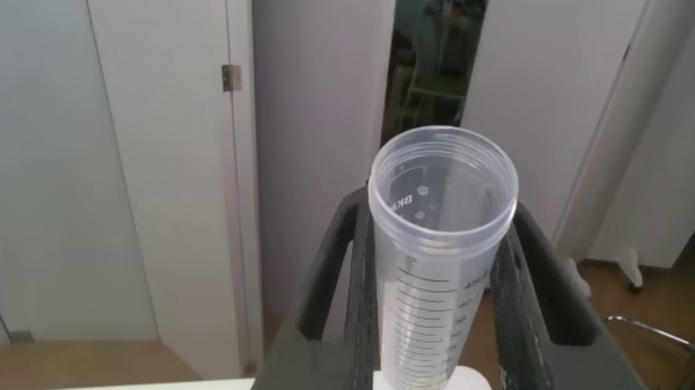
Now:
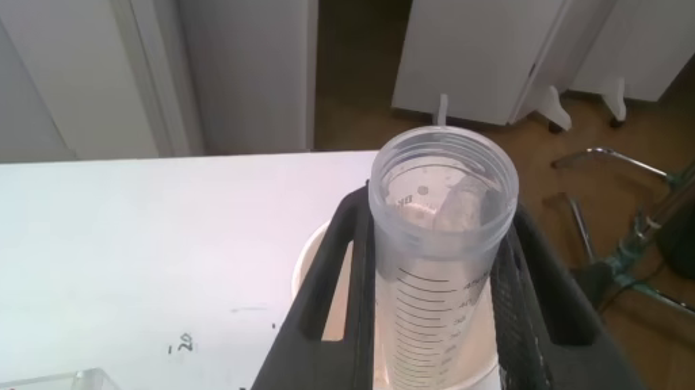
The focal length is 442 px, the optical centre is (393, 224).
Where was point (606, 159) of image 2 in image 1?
[627, 326]
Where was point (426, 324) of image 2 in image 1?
moved
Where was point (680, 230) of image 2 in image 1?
out of view
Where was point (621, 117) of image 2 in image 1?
[638, 283]
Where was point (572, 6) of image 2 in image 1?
[578, 199]
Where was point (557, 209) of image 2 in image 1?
hidden
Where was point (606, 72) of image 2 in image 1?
[618, 244]
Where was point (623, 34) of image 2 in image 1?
[629, 213]
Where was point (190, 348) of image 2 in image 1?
out of view
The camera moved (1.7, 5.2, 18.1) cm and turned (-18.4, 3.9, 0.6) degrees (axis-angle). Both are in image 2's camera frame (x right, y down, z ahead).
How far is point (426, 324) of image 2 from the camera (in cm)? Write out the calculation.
In image 1: it moved, so can't triangulate
Depth ≈ 12.6 cm
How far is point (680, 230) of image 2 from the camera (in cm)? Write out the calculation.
In image 1: out of view, so can't triangulate
Depth ≈ 115.9 cm
